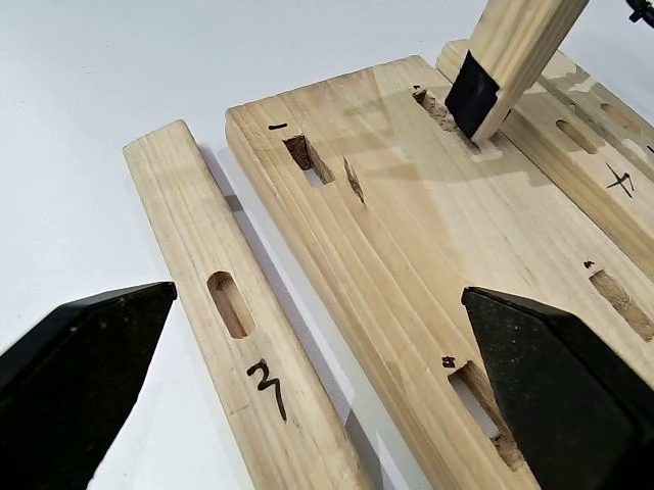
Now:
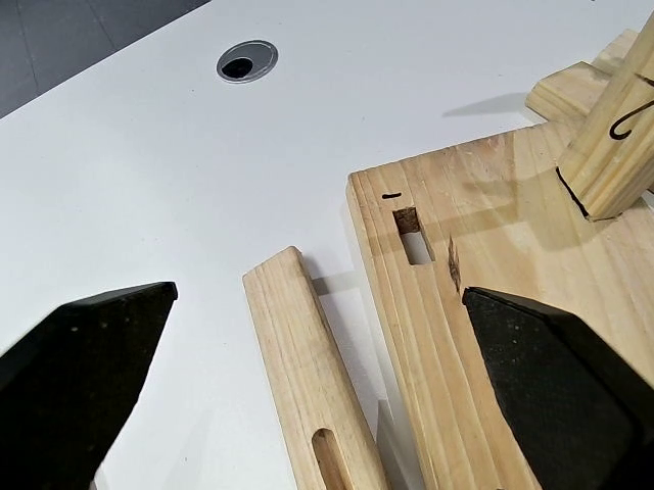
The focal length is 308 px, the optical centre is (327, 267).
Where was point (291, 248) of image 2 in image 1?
[180, 121]
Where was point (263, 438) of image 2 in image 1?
hidden
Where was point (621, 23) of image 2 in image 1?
hidden
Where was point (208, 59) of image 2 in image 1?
out of view
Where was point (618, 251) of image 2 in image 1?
[477, 169]
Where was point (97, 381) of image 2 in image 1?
on the gripper
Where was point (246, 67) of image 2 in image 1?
out of view
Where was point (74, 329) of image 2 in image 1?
on the gripper
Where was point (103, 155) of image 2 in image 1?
out of view
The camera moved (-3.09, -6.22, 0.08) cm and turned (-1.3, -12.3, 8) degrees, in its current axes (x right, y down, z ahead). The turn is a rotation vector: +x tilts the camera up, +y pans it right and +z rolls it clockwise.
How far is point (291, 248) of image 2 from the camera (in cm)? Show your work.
In image 1: (180, 121)
Lens distortion: small
With the camera's turn undone = (180, 121) rotated by (1.3, 12.3, -8) degrees = (236, 140)
Disparity in y = 140 - 248 = -108 px
Pixels from centre = 140 - 267 = -127 px
Depth = (focal length · move down - pixels from centre · move ahead) / disparity = (308 · (-6.22) - (-127) · 0.08) / (-108) = (-1915.76 - (-10.16)) / (-108) = -1905.6 / (-108) = 17.6 cm
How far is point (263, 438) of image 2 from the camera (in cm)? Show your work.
In image 1: hidden, so can't triangulate
Depth by eye ≈ 16.1 cm
